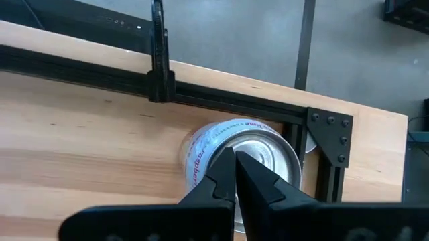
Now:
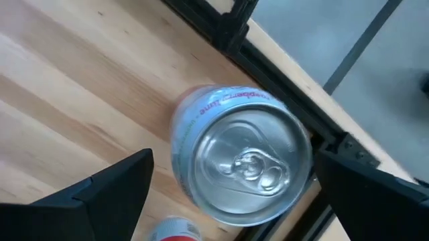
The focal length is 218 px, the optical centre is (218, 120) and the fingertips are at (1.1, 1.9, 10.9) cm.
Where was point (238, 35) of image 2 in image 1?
[166, 83]
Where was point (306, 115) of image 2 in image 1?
[265, 112]
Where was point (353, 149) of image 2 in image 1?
[321, 118]
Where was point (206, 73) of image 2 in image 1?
[165, 124]
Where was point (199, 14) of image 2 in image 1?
[129, 83]
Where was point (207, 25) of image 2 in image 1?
[139, 88]
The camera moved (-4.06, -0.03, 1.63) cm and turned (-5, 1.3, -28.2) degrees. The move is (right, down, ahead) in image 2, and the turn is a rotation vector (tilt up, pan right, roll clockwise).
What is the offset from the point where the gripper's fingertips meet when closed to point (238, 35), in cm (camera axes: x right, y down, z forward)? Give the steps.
Same point in image 1: (166, 83)
Lens distortion: small
With the camera's turn undone = (166, 83) rotated by (5, -1.3, 28.2) degrees = (189, 41)
Shift in x = 189 - 238 = -49 px
Pixels from centre = 189 - 218 = -29 px
Depth = (focal length × move right - pixels from centre × move ahead) / shift = (218 × (-4.06) - (-29) × 1.63) / (-49) = (-885.08 - (-47.27)) / (-49) = -837.81 / (-49) = 17.1 cm
Right of the camera = (x - centre x) × depth / focal length = (238 - 218) × 17.1 / 218 = 1.6 cm
Down from the camera = (y - centre y) × depth / focal length = (35 - 120) × 17.1 / 218 = -6.7 cm
Offset = (right, down, depth) - fingertips = (1.6, -6.7, 17.1) - (1.1, 1.9, 10.9) = (0.5, -8.6, 6.2) cm
Between the fingers? no
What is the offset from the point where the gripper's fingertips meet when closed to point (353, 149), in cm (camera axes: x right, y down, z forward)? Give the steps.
Same point in image 1: (321, 118)
Lens distortion: small
With the camera's turn undone = (321, 118) rotated by (5, -1.3, 28.2) degrees = (308, 147)
Shift in x = 308 - 353 = -45 px
Pixels from centre = 308 - 218 = 90 px
Depth = (focal length × move right - pixels from centre × move ahead) / shift = (218 × (-4.06) - 90 × 1.63) / (-45) = (-885.08 - 146.7) / (-45) = -1031.78 / (-45) = 22.9 cm
Right of the camera = (x - centre x) × depth / focal length = (353 - 218) × 22.9 / 218 = 14.2 cm
Down from the camera = (y - centre y) × depth / focal length = (149 - 120) × 22.9 / 218 = 3.0 cm
Offset = (right, down, depth) - fingertips = (14.2, 3.0, 22.9) - (1.1, 1.9, 10.9) = (13.1, 1.1, 12.0) cm
Between the fingers? no
